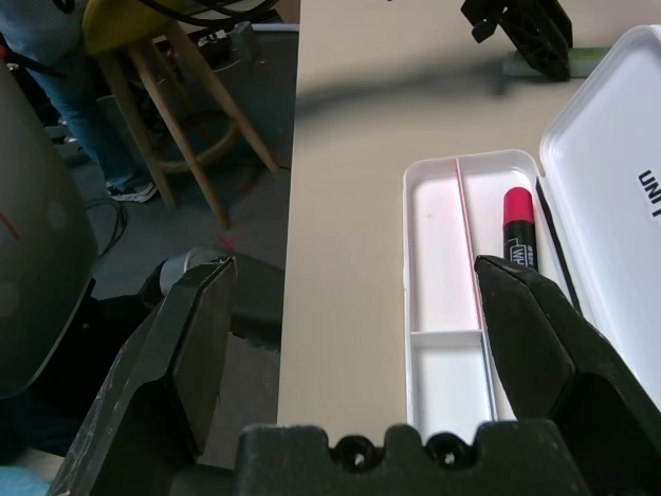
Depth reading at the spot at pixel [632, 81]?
21.5 cm.
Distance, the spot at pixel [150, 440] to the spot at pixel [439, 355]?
16.5 cm.
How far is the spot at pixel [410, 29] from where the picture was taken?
47.0 cm.
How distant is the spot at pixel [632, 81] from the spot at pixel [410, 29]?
30.9 cm.
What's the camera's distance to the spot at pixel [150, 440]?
7.6 cm.
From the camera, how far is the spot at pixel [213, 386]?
9.8 cm.
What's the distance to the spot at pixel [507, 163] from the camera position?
28.5 cm.
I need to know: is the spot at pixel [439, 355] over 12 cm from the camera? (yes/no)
Yes.
